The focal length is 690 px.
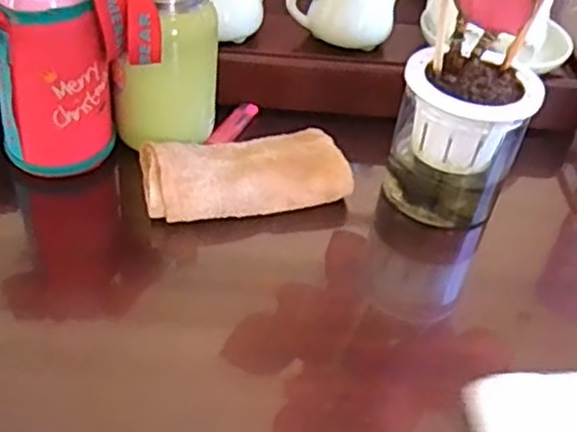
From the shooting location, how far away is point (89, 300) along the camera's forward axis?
0.72 metres

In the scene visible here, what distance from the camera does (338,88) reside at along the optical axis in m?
0.71

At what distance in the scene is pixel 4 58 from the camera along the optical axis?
1.709 ft

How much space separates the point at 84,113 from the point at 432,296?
1.182 ft

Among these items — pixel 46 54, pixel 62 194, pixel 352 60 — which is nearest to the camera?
pixel 46 54

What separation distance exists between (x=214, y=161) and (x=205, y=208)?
51 millimetres

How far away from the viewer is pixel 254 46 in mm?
712

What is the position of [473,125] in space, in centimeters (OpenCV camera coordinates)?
(14.1, -7.0, 54.0)

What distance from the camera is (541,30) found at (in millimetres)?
660

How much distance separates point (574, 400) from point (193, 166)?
12.78 inches

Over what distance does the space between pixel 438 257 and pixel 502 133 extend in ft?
0.45

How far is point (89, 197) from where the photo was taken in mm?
654

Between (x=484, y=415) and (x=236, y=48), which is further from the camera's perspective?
(x=236, y=48)

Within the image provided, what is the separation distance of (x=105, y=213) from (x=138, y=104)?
13.4 cm

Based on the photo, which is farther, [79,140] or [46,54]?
[79,140]

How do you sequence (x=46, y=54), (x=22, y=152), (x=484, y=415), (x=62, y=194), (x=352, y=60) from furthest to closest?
(x=352, y=60) → (x=62, y=194) → (x=22, y=152) → (x=46, y=54) → (x=484, y=415)

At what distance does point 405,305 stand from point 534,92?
0.758 ft

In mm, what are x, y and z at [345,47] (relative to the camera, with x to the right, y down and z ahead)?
(57, -174, 713)

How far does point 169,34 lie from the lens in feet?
1.86

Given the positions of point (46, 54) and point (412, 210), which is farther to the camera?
point (412, 210)

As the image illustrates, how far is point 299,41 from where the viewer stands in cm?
72.5

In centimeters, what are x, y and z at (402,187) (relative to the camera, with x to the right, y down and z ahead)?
(9.8, -2.5, 61.3)

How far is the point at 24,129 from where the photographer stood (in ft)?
1.83
